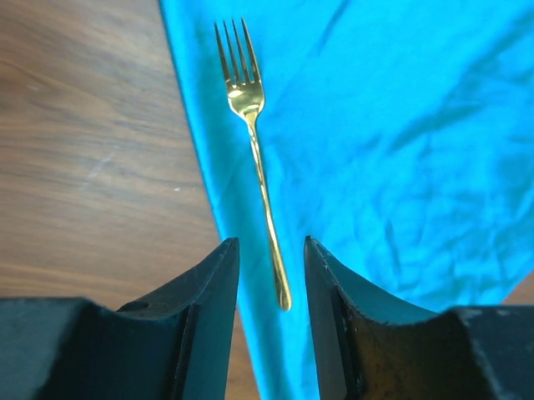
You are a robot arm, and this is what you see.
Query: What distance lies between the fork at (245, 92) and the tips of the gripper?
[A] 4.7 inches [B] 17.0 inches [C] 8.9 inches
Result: [A]
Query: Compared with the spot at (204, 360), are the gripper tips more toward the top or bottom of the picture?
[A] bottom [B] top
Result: [B]
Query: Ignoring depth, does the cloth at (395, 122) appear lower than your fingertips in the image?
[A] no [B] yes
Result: [A]
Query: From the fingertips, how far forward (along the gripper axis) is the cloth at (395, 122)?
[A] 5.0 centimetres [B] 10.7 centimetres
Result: [B]
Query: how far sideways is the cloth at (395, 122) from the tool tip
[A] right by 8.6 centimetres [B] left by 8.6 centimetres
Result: [A]
